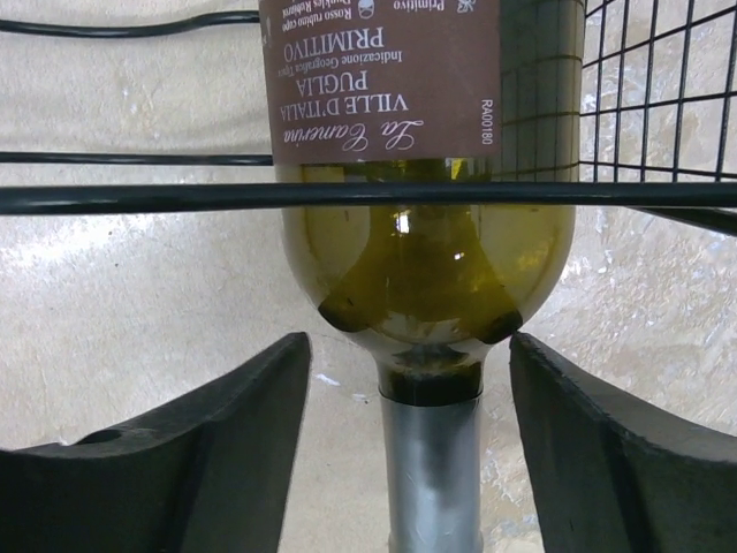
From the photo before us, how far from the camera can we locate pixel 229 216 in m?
0.180

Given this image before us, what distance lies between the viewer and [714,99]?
0.169 m

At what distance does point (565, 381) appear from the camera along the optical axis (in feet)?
0.325

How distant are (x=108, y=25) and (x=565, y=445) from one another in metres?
0.177

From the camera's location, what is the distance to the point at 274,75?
100 millimetres

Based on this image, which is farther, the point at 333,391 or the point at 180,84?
the point at 333,391

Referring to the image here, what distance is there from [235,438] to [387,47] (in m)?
0.073

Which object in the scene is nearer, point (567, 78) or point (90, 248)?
point (567, 78)

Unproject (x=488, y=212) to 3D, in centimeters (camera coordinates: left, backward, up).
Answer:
(-2.3, -9.3, 1.2)

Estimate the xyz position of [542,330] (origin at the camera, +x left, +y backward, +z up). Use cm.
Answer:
(-6.9, -19.3, -2.1)

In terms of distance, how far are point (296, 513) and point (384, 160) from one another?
0.177m

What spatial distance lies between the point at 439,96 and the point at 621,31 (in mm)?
119

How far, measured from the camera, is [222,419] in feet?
0.281

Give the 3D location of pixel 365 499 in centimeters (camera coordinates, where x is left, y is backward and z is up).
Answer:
(0.1, -21.3, -9.5)

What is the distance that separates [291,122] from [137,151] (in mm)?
99

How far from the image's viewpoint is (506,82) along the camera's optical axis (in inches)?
3.48

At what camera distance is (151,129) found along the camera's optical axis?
172 mm

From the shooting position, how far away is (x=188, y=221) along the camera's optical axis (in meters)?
0.181

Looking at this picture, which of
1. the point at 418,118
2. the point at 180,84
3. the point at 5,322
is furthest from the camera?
the point at 5,322

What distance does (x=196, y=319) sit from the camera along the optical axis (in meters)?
0.191

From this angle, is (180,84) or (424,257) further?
(180,84)

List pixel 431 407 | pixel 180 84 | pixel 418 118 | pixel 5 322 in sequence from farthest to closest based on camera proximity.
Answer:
1. pixel 5 322
2. pixel 180 84
3. pixel 431 407
4. pixel 418 118

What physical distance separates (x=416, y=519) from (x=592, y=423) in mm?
60
